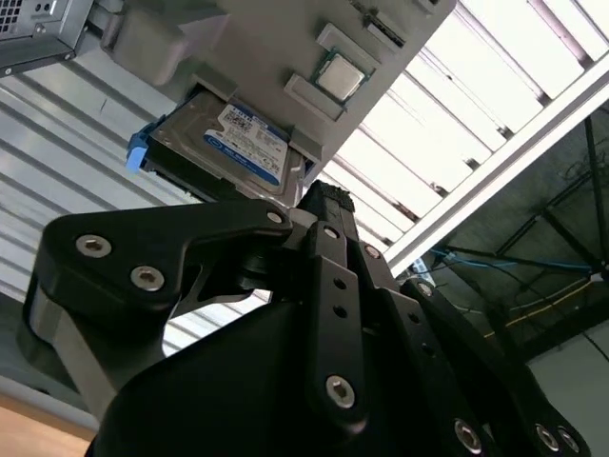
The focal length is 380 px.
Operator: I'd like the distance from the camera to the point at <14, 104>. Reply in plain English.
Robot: The camera sees the point at <14, 104> at a depth of 35.9 centimetres.
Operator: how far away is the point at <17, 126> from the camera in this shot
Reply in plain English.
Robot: Measured from the camera, the point at <17, 126> is 37.1 centimetres away.
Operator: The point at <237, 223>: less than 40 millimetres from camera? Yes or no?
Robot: No
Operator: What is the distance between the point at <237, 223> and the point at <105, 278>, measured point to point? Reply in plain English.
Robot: Taking depth into account, the point at <237, 223> and the point at <105, 278> are 4.0 centimetres apart.
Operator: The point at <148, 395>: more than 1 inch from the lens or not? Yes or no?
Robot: Yes
